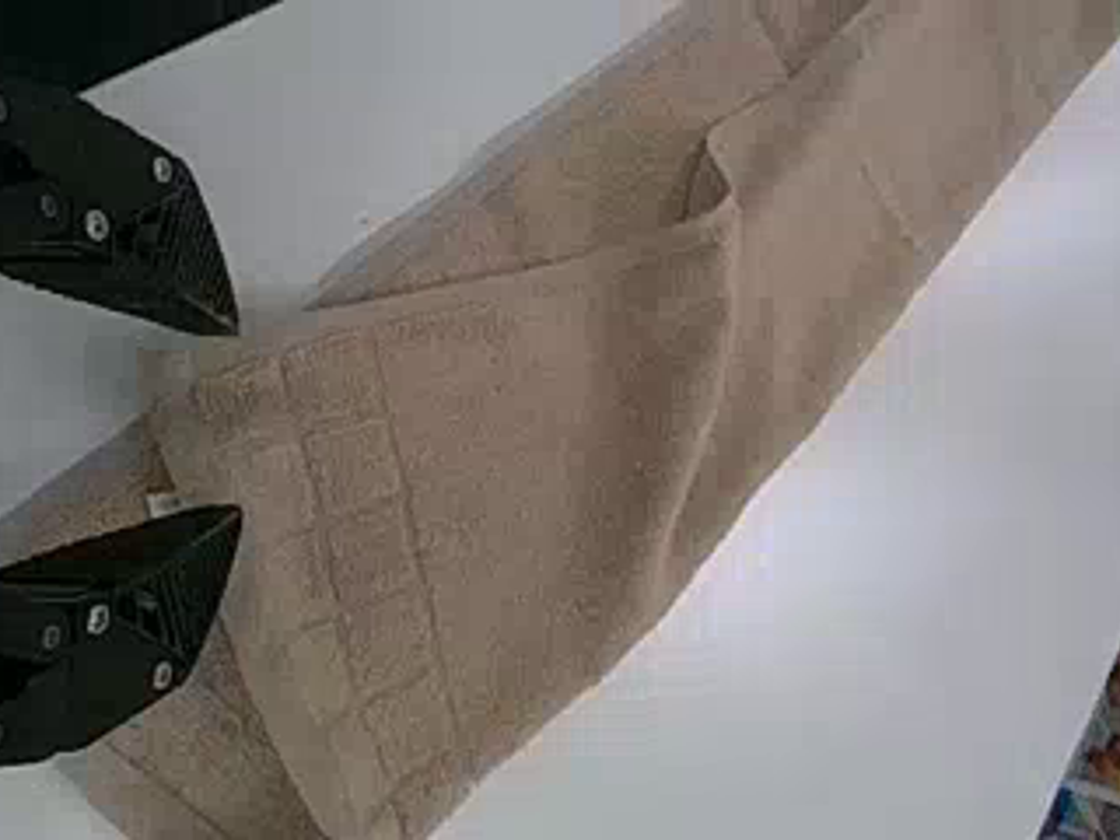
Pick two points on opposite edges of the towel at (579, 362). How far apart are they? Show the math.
Actual span ≈ 18.1 cm
Edge pixels: (434, 204), (729, 527)
Span in the image = √((729 − 434)² + (527 − 204)²) = 437 px
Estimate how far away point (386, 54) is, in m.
0.27
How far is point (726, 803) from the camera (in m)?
0.34
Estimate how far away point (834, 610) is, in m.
0.39
